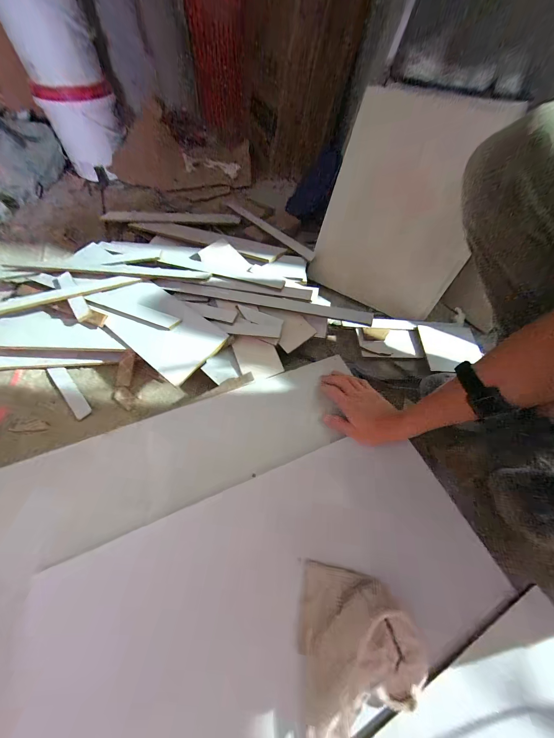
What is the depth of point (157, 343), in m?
0.558
